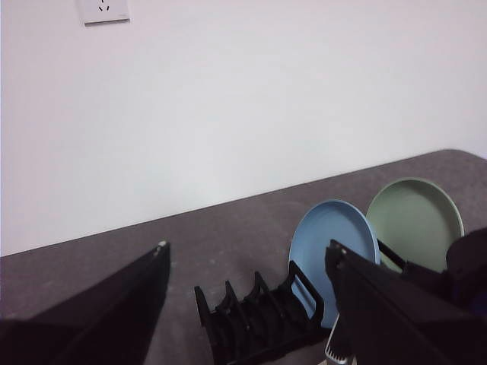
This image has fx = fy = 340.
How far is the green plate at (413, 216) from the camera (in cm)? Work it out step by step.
True span ≈ 13.9 cm
Opposite edges: (398, 254), (435, 184)
Span in pixels = √((435 − 398)² + (254 − 184)²) = 79 px
Depth = focal length × true span ÷ span in pixels = 340 × 13.9 ÷ 79 = 59.8 cm
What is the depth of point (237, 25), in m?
0.780
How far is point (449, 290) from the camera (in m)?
0.299
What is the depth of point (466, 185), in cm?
89.6
